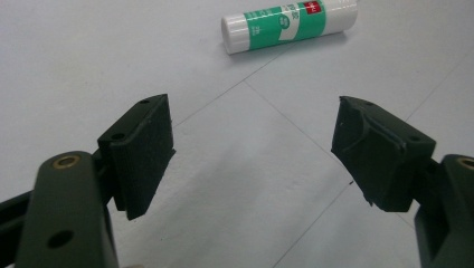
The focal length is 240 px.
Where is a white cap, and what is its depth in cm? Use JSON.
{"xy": [236, 35], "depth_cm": 16.1}
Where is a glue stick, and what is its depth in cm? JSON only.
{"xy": [277, 25], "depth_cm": 16.4}
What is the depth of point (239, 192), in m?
0.130
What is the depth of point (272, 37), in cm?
16.8
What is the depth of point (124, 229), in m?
0.120
